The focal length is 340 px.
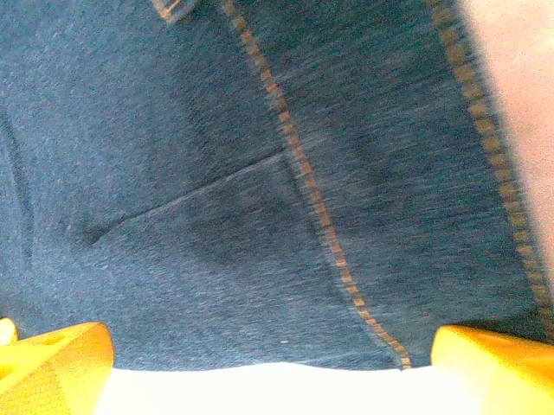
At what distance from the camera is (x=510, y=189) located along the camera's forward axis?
0.258 feet

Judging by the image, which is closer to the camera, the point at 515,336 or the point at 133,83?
the point at 515,336

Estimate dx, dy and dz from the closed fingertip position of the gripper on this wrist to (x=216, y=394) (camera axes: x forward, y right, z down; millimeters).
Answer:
(77, -31, 57)

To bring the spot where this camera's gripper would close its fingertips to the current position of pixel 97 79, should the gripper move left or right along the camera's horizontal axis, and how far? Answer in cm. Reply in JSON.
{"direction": "left", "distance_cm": 7.4}

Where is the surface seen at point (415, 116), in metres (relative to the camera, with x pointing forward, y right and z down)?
(0.083, 0.034, -0.023)

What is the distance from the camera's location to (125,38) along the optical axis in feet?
0.403

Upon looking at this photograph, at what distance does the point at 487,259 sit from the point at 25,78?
0.209 metres

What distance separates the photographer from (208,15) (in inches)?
4.02

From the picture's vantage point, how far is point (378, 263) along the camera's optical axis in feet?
0.325

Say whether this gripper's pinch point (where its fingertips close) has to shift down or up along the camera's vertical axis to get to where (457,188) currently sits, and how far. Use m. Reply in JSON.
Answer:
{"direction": "up", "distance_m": 0.041}

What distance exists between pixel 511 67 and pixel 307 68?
0.048 meters

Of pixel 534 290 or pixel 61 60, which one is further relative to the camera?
pixel 61 60

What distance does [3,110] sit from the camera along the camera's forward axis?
0.186m

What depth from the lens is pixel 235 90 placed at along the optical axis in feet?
0.344

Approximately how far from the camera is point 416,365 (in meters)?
0.105

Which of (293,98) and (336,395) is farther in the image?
(336,395)

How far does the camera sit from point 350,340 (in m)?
0.111

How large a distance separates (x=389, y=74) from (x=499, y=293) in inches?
2.42

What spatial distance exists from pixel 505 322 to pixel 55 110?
195mm

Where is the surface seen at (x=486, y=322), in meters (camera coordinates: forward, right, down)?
(0.089, 0.055, 0.029)

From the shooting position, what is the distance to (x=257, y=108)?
10.3cm

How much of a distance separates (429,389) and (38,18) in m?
0.209

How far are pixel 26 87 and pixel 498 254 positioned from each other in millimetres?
211

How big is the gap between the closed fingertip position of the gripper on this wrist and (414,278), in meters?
0.041

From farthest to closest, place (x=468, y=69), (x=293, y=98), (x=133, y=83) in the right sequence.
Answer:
(x=133, y=83), (x=293, y=98), (x=468, y=69)

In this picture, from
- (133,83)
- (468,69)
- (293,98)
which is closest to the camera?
(468,69)

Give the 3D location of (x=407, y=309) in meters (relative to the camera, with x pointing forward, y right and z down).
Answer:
(0.099, 0.038, 0.029)
